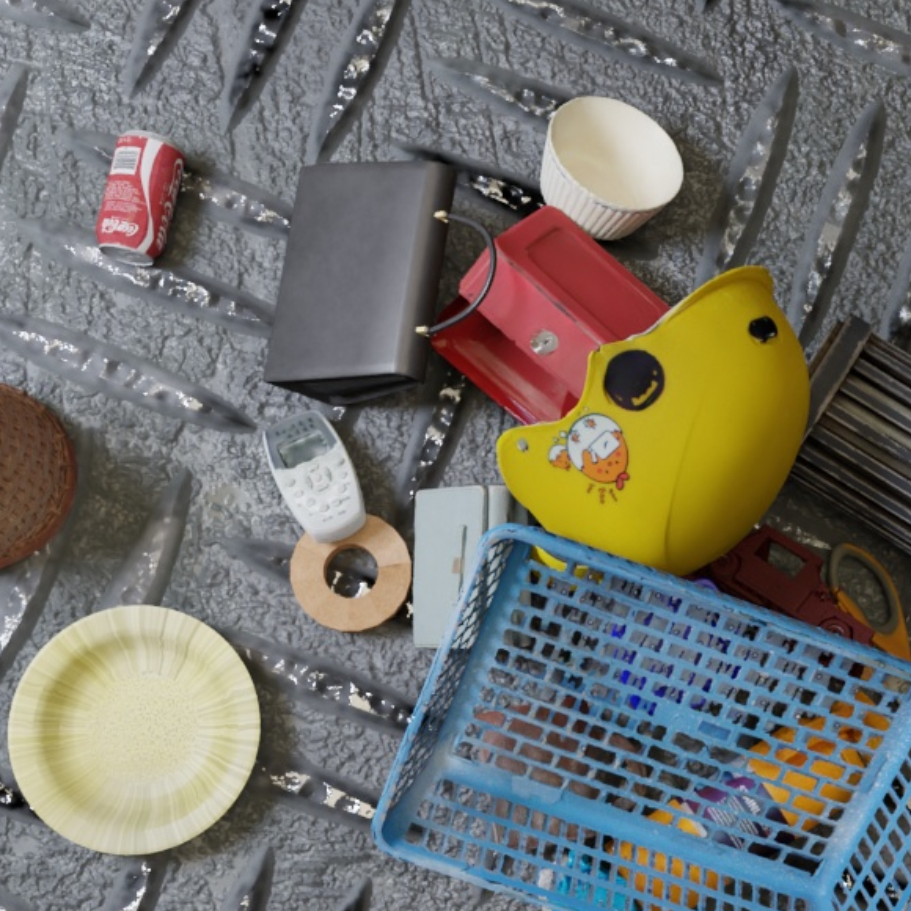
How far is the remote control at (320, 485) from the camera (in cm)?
112.3
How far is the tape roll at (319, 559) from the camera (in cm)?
113.2
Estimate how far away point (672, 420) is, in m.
0.941
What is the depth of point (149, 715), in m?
1.081
